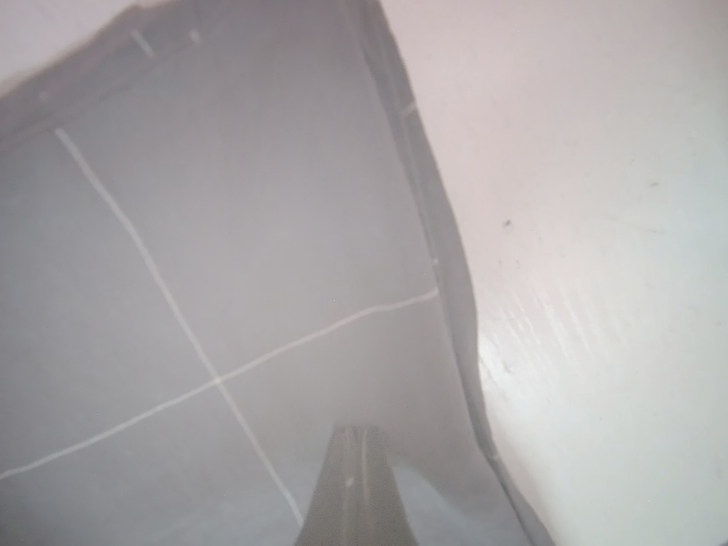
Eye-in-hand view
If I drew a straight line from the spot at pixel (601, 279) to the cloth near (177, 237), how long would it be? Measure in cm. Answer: 12.5 cm
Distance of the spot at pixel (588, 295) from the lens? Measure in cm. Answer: 9.5 cm
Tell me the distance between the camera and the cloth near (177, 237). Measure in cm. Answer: 8.3 cm
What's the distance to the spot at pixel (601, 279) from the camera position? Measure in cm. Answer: 9.4 cm
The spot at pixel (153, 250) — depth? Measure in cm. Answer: 8.3 cm
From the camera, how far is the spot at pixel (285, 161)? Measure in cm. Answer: 8.1 cm
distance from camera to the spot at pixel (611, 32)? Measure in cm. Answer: 8.2 cm
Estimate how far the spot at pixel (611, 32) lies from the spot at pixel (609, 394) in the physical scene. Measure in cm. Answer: 10.1 cm
